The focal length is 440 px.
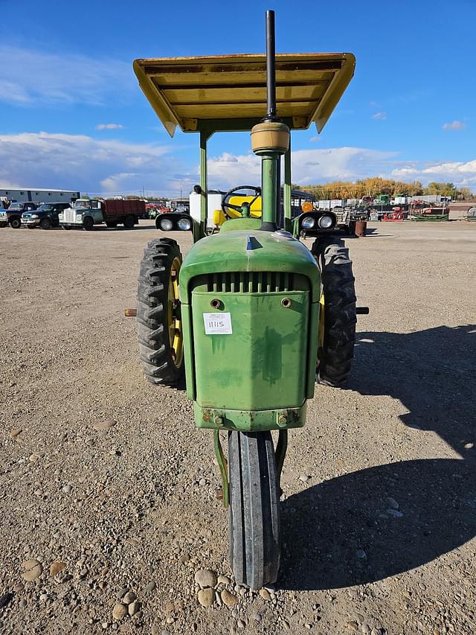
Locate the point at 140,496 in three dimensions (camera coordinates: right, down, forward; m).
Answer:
(-0.60, 1.09, 2.69)

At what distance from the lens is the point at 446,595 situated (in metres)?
2.05

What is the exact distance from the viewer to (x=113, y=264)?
12.2 meters

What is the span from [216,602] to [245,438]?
2.43 ft

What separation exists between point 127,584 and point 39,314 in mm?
5326

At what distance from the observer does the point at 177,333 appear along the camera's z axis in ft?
13.0

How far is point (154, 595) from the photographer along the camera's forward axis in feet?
6.66

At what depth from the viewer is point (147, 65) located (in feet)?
10.3

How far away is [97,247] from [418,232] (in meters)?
18.2

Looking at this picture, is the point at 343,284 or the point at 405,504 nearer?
the point at 405,504

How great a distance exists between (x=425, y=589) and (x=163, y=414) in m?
2.24

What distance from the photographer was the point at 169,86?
366 cm

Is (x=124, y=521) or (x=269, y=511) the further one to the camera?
(x=124, y=521)

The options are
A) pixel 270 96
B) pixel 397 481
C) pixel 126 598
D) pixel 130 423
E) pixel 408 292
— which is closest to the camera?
pixel 126 598

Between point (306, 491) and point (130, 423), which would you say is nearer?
point (306, 491)

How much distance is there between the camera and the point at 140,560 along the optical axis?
223 centimetres

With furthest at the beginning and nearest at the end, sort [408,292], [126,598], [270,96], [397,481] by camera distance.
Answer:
[408,292] → [397,481] → [270,96] → [126,598]

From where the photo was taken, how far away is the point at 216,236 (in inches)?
95.3

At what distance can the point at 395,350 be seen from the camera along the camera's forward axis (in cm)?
513

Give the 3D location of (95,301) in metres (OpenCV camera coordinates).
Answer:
(-2.46, -0.28, 7.58)

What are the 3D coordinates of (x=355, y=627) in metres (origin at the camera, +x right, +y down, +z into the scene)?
(0.51, 1.34, 1.89)

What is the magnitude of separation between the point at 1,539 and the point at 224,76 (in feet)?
11.4

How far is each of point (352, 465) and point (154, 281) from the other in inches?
79.3
